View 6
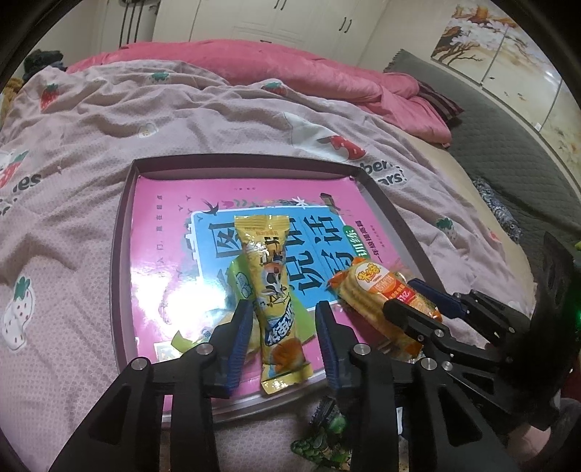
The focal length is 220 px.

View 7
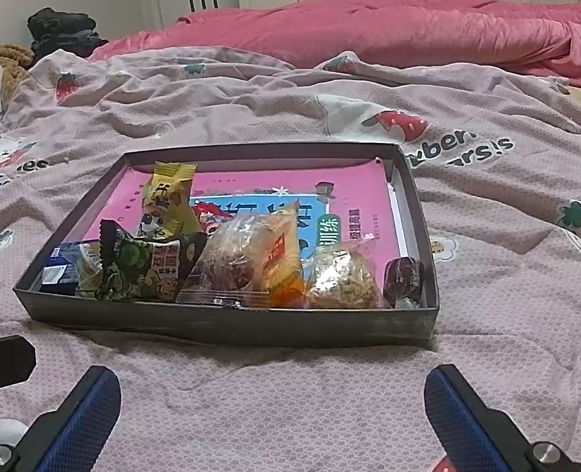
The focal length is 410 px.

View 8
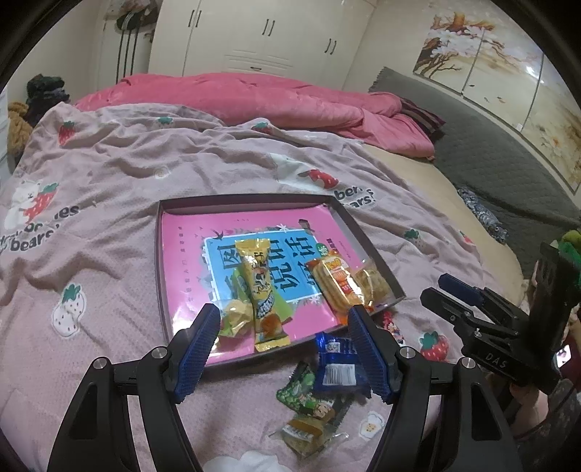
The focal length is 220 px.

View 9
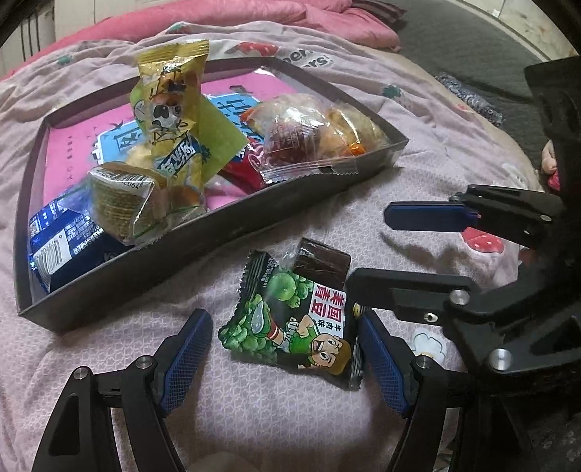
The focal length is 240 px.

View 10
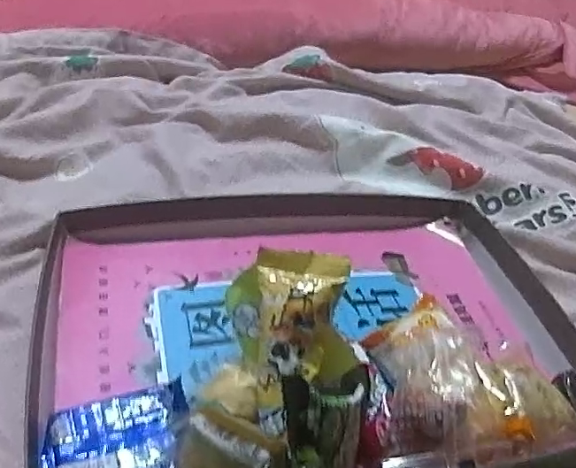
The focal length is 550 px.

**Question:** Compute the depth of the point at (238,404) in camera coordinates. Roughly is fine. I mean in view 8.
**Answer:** 17 cm.

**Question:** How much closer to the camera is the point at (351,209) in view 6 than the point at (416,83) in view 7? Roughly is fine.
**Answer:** 30 cm.

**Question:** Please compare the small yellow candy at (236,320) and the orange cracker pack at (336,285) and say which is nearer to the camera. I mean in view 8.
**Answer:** The small yellow candy.

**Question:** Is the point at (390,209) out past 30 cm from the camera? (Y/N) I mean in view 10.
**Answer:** Y.

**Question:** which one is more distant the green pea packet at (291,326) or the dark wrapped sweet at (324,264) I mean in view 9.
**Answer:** The dark wrapped sweet.

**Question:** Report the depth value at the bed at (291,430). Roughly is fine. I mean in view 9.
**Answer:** 8 cm.

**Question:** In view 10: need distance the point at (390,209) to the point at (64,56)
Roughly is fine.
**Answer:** 43 cm.

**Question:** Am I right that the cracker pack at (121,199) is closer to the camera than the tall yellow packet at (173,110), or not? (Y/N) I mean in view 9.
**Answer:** Y.

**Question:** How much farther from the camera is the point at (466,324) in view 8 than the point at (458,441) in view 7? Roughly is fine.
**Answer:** 4 cm.

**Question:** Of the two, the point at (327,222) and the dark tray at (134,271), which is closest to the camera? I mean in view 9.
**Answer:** The dark tray at (134,271).

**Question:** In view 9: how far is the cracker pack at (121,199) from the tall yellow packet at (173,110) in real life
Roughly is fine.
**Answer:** 6 cm.

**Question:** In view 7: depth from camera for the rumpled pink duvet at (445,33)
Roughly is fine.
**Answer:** 73 cm.

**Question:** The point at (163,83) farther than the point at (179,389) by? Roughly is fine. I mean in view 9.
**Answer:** 2 cm.

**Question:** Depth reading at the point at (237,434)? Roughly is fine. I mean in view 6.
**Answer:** 11 cm.

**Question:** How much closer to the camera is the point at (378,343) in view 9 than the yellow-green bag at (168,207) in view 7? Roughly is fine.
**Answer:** 19 cm.

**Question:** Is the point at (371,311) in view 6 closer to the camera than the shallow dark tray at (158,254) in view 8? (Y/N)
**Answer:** Y.

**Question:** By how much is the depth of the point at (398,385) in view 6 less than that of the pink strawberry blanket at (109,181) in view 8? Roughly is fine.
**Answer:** 21 cm.

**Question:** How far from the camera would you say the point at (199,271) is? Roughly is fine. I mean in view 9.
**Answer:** 12 cm.

